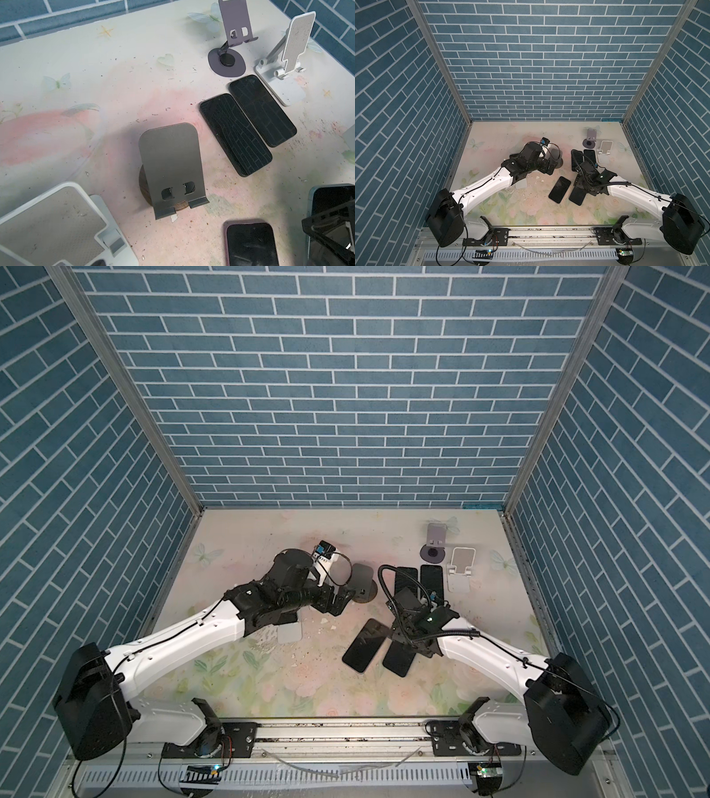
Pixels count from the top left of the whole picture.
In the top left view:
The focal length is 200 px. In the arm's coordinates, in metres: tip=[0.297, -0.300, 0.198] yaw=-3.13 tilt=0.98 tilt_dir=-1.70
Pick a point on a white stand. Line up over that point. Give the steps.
White stand: at (295, 47)
Going straight down, the gripper lands at: (177, 262)
Offset right in the image: about 0.194 m
Offset up in the image: about 0.331 m
Image right, in the arm's axes = (cos(yaw), sin(yaw)) = (cos(-3.13), sin(-3.13)) = (-1.000, -0.012)
Image up, in the arm's axes = (-sin(yaw), cos(yaw)) = (0.012, -1.000)
Move = offset right * image right + offset up * image up = 0.194 * (-1.000, -0.012) + 0.331 * (0.012, -1.000) = (-0.190, -0.333) m
Goal = tip + move = (0.297, -0.300) + (-0.190, -0.333) = (0.107, -0.633) m
Distance to move = sqrt((-0.190)^2 + (-0.333)^2) = 0.383 m
Lined up before moving (within 0.02 m)? 0.383 >= 0.02, so no
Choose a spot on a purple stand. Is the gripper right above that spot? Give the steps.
Purple stand: at (234, 24)
Going straight down, the gripper lands at: (177, 262)
Offset right in the image: about 0.074 m
Offset up in the image: about 0.352 m
Image right, in the arm's axes = (cos(yaw), sin(yaw)) = (cos(-3.13), sin(-3.13)) = (-1.000, -0.012)
Image up, in the arm's axes = (-sin(yaw), cos(yaw)) = (0.012, -1.000)
Move = offset right * image right + offset up * image up = 0.074 * (-1.000, -0.012) + 0.352 * (0.012, -1.000) = (-0.070, -0.353) m
Goal = tip + move = (0.297, -0.300) + (-0.070, -0.353) = (0.227, -0.653) m
Distance to move = sqrt((-0.070)^2 + (-0.353)^2) = 0.360 m
Lined up (within 0.02 m)? 0.360 >= 0.02, so no
